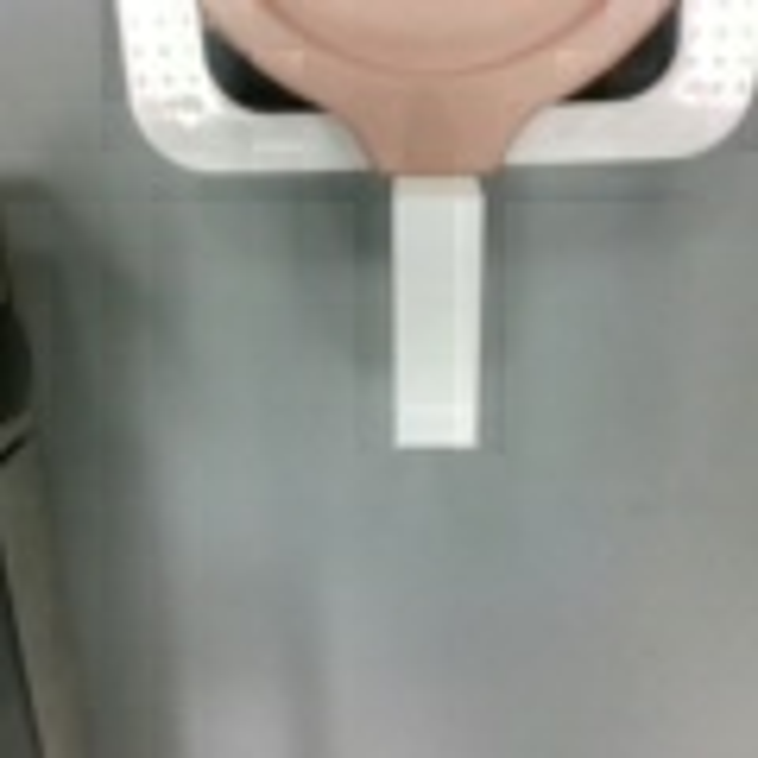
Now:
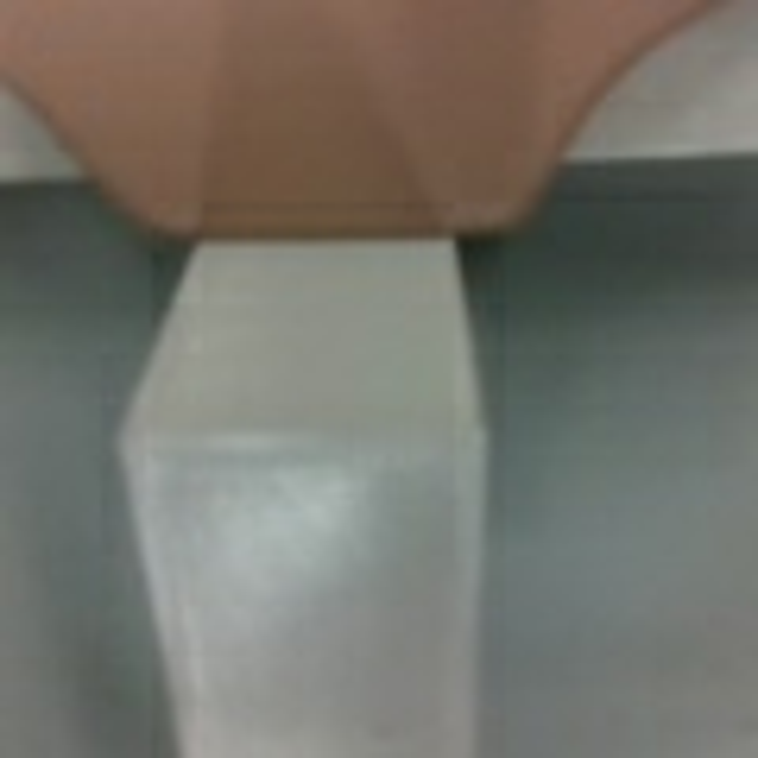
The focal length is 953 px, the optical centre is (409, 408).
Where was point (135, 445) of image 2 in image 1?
[398, 200]
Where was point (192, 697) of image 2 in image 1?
[401, 288]
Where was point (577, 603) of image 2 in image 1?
[539, 423]
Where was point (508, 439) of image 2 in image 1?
[501, 325]
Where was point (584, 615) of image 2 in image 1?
[542, 431]
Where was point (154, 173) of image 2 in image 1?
[387, 153]
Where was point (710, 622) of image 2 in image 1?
[608, 435]
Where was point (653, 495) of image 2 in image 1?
[574, 358]
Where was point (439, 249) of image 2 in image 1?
[471, 178]
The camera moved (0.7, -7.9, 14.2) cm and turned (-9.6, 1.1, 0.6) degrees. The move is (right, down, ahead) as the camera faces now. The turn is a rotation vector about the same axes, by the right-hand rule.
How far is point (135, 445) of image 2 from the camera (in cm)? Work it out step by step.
In image 1: (398, 200)
Lens distortion: small
With the camera's turn undone = (398, 200) rotated by (9.6, -1.1, -0.6) degrees = (375, 25)
Disparity in y = 25 - 445 = -420 px
Pixels from centre = 25 - 408 = -383 px
Depth = (focal length * move down - pixels from centre * move ahead) / disparity = (953 * (-7.9) - (-383) * 14.2) / (-420) = (-7528.7 - (-5438.6)) / (-420) = -2090.1 / (-420) = 5.0 cm
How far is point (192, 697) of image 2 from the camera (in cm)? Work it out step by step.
In image 1: (401, 288)
Lens distortion: small
With the camera's turn undone = (401, 288) rotated by (9.6, -1.1, -0.6) degrees = (380, 121)
Disparity in y = 121 - 697 = -576 px
Pixels from centre = 121 - 408 = -287 px
Depth = (focal length * move down - pixels from centre * move ahead) / disparity = (953 * (-7.9) - (-287) * 14.2) / (-576) = (-7528.7 - (-4075.4)) / (-576) = -3453.3 / (-576) = 6.0 cm
